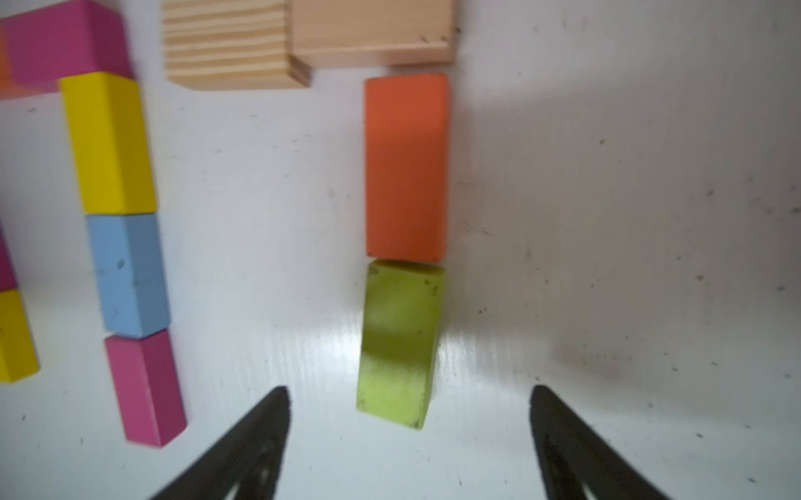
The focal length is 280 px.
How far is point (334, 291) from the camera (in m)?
0.13
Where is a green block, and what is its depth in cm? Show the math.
Pixel: (399, 342)
Edge pixels: (390, 421), (408, 261)
Apparent size = sqrt((408 - 390)**2 + (421 - 261)**2) = 161 px
True size ~ 6.4 cm
Depth = focal length * true size / apparent size = 280 * 6.4 / 161 = 11.1 cm
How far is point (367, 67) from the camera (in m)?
0.12
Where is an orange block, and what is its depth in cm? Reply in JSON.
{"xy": [405, 167], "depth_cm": 10.4}
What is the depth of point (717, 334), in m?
0.10
